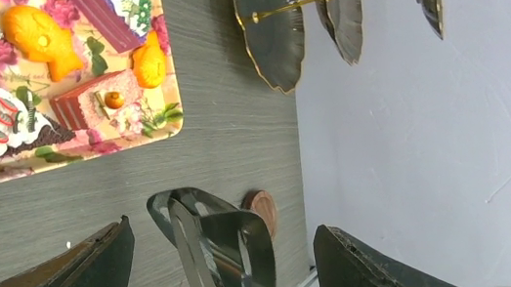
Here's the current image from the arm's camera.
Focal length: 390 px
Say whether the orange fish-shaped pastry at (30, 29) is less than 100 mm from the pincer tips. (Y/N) N
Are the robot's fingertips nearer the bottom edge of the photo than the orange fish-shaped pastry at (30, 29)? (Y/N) Y.
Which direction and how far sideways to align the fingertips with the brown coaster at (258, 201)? With respect to the gripper tips, the lateral displacement of the brown coaster is 40 mm to the right.
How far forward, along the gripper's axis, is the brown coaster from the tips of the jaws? Looking down the gripper's axis, the fingertips are behind the brown coaster by 257 mm.
